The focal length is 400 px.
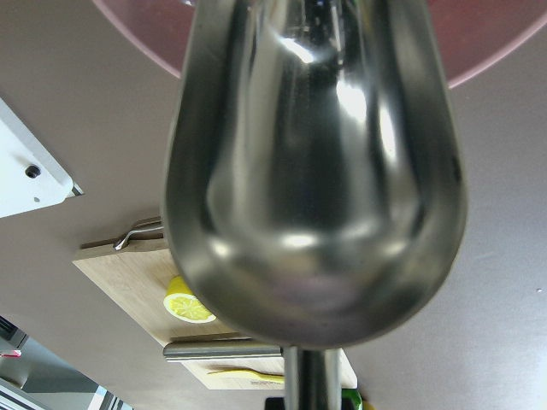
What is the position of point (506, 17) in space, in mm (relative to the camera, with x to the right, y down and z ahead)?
(85, -69, 145)

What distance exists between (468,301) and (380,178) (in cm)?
35.6

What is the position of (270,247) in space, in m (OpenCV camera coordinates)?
(-0.001, 0.012, 0.108)

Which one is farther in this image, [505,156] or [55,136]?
[55,136]

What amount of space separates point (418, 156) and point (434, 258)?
0.099 feet

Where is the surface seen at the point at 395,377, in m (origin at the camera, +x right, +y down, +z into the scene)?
(0.165, 0.238, 0.539)

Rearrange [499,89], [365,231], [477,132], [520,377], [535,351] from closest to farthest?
[365,231], [499,89], [477,132], [535,351], [520,377]

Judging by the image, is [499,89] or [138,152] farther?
[138,152]

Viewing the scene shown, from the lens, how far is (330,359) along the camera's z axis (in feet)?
0.362

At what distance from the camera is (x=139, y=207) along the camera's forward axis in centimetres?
38.0

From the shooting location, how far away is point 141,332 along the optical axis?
0.561m

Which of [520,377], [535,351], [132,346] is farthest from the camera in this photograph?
[132,346]

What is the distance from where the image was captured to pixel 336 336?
0.108 meters

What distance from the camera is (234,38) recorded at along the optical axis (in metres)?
0.115

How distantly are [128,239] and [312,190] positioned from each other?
1.141 ft

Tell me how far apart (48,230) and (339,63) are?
1.377 ft

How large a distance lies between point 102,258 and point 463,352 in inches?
16.76

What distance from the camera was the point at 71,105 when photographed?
0.310 metres

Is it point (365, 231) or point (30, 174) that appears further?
point (30, 174)

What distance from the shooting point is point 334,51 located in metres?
0.105

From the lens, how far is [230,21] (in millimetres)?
116

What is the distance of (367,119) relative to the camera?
10.6 cm
